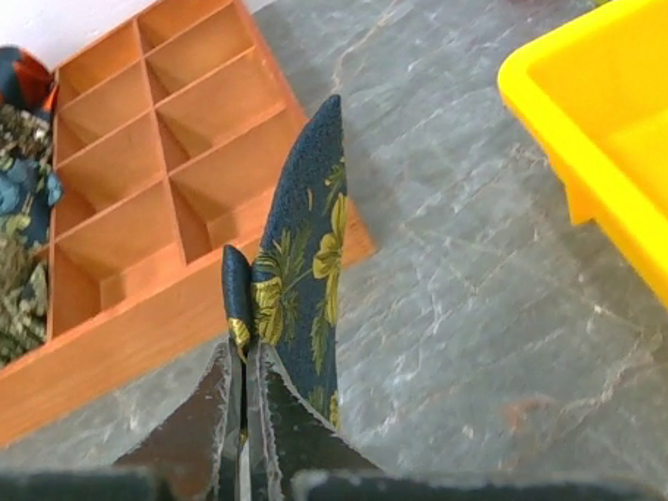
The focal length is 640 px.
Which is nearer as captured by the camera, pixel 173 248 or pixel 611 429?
pixel 611 429

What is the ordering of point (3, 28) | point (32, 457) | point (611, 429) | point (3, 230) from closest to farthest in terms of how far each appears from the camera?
1. point (611, 429)
2. point (32, 457)
3. point (3, 230)
4. point (3, 28)

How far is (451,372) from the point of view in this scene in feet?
0.907

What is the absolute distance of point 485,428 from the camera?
0.840ft

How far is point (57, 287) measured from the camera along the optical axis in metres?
0.345

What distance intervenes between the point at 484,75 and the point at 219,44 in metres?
0.209

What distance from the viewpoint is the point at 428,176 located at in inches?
14.03

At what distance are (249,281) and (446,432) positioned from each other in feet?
0.484

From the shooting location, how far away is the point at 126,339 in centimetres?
32.2

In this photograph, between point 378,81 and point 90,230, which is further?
point 378,81

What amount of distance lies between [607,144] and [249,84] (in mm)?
227

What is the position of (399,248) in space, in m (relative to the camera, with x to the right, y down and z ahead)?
(0.032, -0.001, 0.332)

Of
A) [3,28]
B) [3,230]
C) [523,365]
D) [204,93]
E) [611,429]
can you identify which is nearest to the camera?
[611,429]

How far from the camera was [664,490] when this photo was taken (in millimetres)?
221

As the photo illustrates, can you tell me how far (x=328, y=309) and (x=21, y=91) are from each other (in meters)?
0.409

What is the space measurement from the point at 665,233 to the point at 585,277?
0.075 metres

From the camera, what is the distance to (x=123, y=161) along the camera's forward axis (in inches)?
17.13

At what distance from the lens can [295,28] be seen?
52.0cm

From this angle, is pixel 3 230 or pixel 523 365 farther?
pixel 3 230

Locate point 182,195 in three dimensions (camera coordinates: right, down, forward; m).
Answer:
(-0.091, -0.033, 0.372)

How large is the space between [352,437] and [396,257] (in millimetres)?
98

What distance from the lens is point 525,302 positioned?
28.6 centimetres

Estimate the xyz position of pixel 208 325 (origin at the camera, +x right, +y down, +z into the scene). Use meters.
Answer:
(-0.068, 0.041, 0.335)
